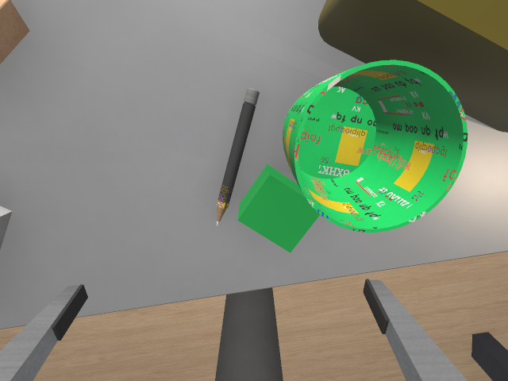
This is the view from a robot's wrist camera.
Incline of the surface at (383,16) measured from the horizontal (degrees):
90
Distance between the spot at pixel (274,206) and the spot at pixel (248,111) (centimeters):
6.3
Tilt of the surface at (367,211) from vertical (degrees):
1
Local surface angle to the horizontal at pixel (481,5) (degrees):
0
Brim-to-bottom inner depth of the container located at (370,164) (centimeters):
7.8
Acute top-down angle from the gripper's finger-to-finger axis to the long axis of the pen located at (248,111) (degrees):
73
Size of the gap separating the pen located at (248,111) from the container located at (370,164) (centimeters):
2.1
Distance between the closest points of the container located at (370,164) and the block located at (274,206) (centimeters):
0.7
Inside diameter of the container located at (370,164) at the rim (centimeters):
6.6
